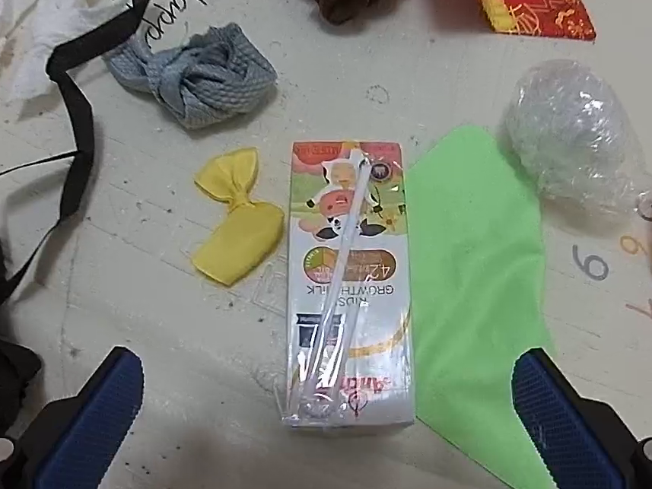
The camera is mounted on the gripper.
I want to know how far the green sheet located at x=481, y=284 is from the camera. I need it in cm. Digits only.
21.4
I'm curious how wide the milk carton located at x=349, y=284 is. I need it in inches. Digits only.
1.9
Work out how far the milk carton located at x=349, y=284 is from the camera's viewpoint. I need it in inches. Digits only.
7.1
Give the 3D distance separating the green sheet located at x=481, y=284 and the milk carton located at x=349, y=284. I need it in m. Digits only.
0.072
